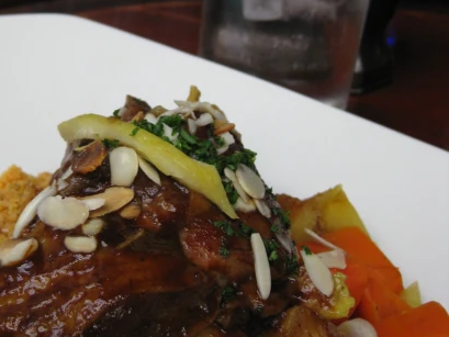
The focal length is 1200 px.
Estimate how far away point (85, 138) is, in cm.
50.1
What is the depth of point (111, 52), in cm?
64.8
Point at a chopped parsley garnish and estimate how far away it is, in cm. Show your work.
Position in the image: (195, 144)
Endpoints: (139, 120), (250, 166)
Size in the image = √((250 - 139)² + (166 - 120)²) = 120 px
Real size ≈ 5.0 cm
Depth = focal length · real size / size in the image = 1200 · 5.0 / 120 = 50.0 cm
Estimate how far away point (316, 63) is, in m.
0.653
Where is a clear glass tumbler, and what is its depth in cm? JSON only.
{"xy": [288, 11], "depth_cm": 65.0}
